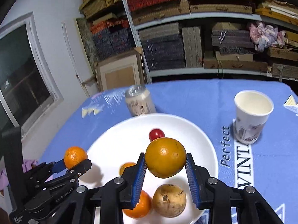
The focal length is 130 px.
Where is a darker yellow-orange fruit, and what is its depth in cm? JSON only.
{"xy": [165, 157], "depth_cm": 10.1}
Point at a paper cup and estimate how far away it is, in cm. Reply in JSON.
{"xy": [251, 119], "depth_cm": 17.0}
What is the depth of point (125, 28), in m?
1.033
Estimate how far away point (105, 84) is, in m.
1.336
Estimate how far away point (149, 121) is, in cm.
29.0
